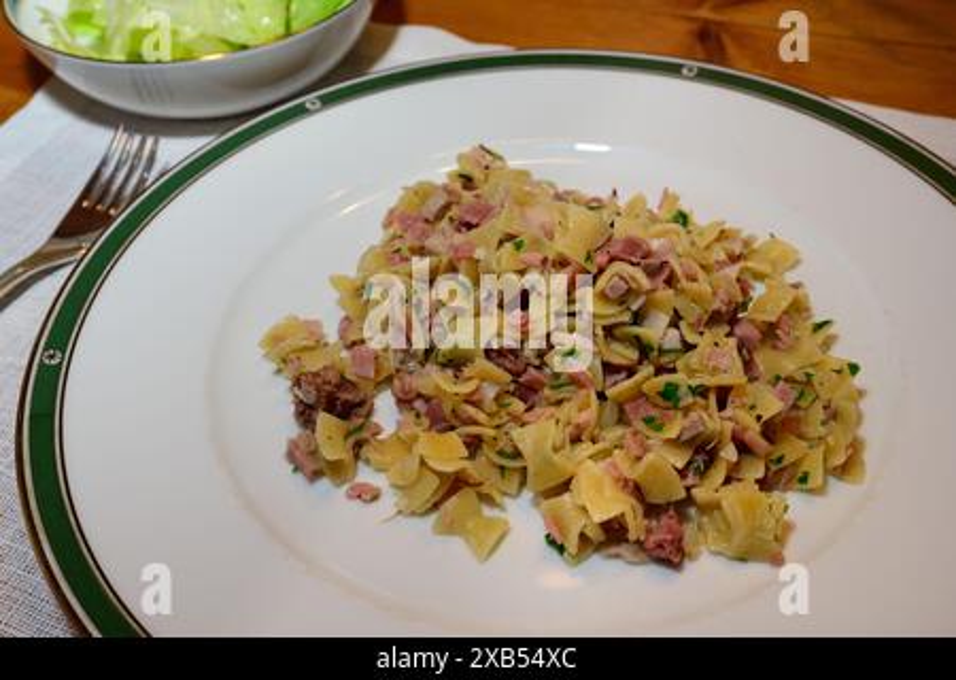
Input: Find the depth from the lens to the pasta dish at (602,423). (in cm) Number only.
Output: 38.7
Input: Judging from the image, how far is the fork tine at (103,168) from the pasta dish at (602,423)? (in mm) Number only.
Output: 216
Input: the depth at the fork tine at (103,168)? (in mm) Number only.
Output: 482
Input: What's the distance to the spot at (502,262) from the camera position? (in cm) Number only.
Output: 40.1
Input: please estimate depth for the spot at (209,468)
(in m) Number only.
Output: 0.374
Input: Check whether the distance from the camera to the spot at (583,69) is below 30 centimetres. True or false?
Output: False.
